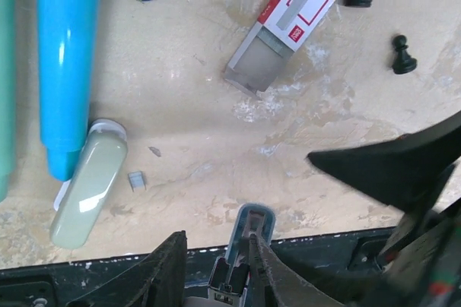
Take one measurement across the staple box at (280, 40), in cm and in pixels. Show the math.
Actual size ≈ 3.9 cm
Opposite edges: (256, 21), (295, 51)
Size in the image = √((295 − 256)² + (51 − 21)²) = 49 px
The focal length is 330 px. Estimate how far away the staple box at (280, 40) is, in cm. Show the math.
Depth = focal length × actual size ÷ size in the image = 330 × 3.9 ÷ 49 = 26.3 cm
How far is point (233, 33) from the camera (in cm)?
25.3
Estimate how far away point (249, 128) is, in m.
0.31
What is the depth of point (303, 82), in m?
0.30
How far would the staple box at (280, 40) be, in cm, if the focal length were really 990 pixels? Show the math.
Depth = focal length × actual size ÷ size in the image = 990 × 3.9 ÷ 49 = 78.8 cm
